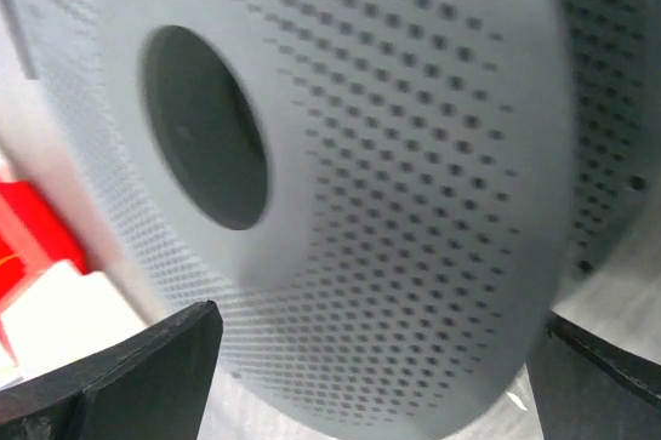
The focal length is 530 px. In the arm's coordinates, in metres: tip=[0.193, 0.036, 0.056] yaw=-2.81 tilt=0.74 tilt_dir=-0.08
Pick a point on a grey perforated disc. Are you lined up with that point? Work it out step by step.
Grey perforated disc: at (381, 286)
Where the gripper would land if lowered vertically: (369, 319)
Offset right in the picture ≈ 0.018 m
Offset up in the picture ≈ 0.031 m
Picture right, in the arm's axes = (cos(yaw), sin(yaw)) = (cos(-2.81), sin(-2.81)) = (-0.946, -0.326)
Picture up, in the arm's axes = (-sin(yaw), cos(yaw)) = (0.326, -0.946)
Move = offset right × picture right + offset up × picture up = 0.018 × (-0.946, -0.326) + 0.031 × (0.326, -0.946) = (-0.007, -0.035) m
New position = tip + move = (0.193, 0.036) + (-0.007, -0.035) = (0.186, 0.001) m
Length of the move = √((-0.007)² + (-0.035)²) = 0.036 m
Lined up (within 0.02 m)? 0.036 ≥ 0.02, so no
